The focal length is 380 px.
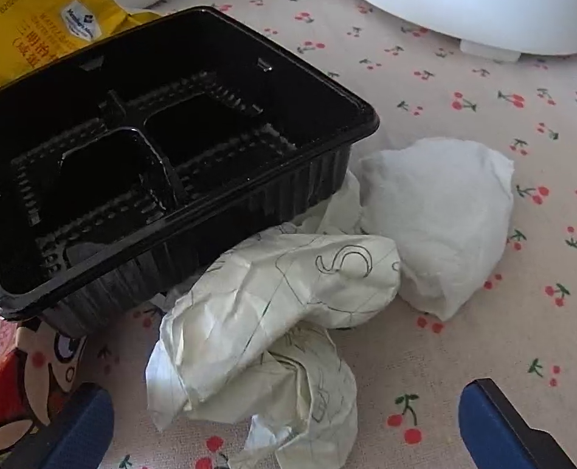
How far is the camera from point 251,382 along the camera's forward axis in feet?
0.36

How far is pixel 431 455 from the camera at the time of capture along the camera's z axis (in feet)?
0.43

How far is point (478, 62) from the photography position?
0.23m

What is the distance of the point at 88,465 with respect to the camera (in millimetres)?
84

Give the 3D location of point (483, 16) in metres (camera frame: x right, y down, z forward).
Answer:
(0.127, -0.143, 0.221)

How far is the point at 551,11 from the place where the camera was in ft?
0.67

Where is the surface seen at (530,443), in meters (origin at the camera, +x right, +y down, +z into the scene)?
(0.054, 0.046, 0.072)

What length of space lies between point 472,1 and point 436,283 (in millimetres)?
192

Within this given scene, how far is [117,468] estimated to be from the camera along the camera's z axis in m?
0.13

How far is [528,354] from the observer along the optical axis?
142mm

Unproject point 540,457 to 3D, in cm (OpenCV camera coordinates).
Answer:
(5.5, 4.7, 6.7)

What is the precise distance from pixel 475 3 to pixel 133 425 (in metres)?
0.30

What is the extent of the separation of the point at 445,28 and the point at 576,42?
100 mm

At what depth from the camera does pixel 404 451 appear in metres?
0.13

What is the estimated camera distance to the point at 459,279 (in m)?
0.14

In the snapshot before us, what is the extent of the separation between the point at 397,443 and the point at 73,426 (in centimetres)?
11.1
